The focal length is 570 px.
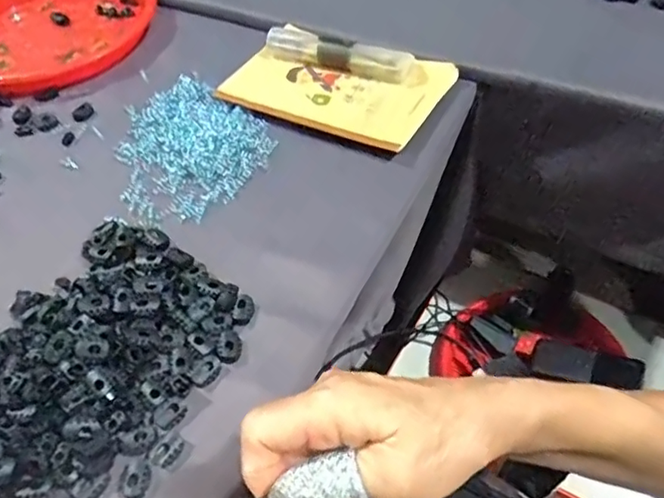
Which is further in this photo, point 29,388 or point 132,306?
point 132,306

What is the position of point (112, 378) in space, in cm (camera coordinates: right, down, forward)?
(-14.6, 8.6, 38.0)

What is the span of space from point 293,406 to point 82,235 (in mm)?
326

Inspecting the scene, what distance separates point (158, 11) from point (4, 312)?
1.477 feet

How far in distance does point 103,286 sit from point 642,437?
0.359 m

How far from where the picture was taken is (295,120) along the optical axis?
558mm

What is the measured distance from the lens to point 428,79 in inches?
22.77

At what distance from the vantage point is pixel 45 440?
13.94 inches

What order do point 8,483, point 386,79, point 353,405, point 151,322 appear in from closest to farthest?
point 353,405
point 8,483
point 151,322
point 386,79

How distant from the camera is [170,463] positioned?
35.5cm

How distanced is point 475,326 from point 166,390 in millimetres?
525

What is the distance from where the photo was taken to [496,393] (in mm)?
251

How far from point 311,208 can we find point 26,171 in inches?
11.13

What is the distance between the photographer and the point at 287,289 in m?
0.441

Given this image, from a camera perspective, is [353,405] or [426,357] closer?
[353,405]

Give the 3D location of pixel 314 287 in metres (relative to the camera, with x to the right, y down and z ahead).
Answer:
(-0.013, 0.030, 0.451)

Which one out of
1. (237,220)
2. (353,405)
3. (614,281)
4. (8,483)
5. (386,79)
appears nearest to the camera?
(353,405)

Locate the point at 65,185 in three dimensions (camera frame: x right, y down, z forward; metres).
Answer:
(-0.247, -0.059, 0.531)

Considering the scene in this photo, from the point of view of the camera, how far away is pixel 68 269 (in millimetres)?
462

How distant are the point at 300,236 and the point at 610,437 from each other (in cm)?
28.9

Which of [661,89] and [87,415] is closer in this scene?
[87,415]

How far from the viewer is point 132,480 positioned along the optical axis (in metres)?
0.344

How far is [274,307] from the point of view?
42.7 cm
